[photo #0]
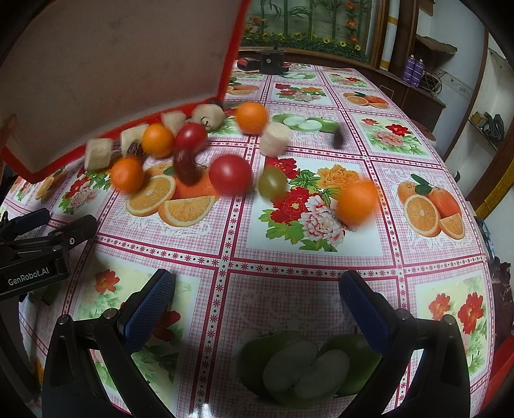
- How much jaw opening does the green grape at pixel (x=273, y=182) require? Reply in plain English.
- 0.9 inches or so.
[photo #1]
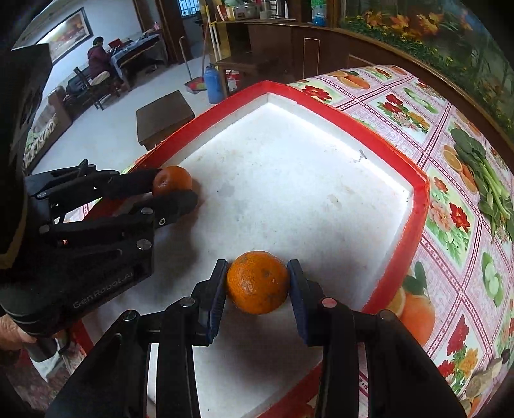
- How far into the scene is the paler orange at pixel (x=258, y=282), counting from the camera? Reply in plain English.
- Close to 3.7 inches.
